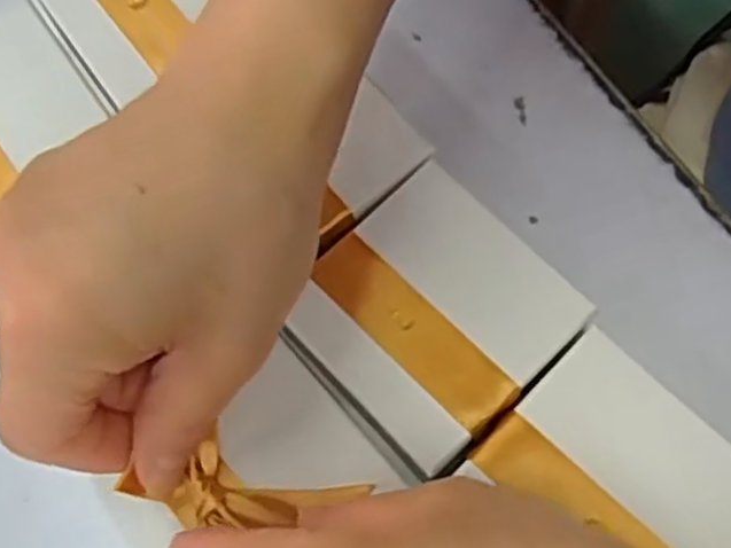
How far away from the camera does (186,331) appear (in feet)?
0.646

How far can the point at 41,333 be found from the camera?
0.595 ft

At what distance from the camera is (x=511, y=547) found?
17.2cm

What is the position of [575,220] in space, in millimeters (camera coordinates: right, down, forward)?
(71, -18, 295)

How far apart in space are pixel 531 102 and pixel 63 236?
18.1 cm

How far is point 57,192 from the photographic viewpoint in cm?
19.4

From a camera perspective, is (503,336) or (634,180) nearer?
(503,336)

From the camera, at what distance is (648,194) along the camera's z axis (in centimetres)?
29.6

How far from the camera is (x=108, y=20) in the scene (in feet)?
0.955

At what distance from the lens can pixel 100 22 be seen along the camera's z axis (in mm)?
290

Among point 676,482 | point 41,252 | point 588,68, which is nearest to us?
point 41,252

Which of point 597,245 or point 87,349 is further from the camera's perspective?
point 597,245

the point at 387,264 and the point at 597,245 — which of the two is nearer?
the point at 387,264

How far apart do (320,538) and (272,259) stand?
0.206ft

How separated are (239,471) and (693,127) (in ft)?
0.835

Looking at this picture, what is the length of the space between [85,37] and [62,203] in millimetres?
120

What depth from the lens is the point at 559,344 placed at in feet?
0.838

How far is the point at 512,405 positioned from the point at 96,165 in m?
0.132

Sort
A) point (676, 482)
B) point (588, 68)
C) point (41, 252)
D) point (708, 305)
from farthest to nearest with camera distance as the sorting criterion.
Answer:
point (588, 68) → point (708, 305) → point (676, 482) → point (41, 252)

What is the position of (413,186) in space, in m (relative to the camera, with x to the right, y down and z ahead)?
(0.015, -0.027, 0.271)

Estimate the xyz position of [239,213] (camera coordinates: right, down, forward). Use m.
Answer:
(-0.028, -0.013, 0.191)

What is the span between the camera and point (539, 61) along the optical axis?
1.025 ft
